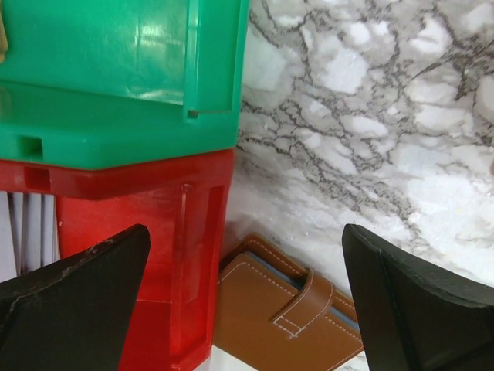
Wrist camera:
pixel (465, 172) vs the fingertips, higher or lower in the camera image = higher
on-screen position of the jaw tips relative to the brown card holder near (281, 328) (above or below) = above
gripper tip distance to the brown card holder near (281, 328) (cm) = 7.9
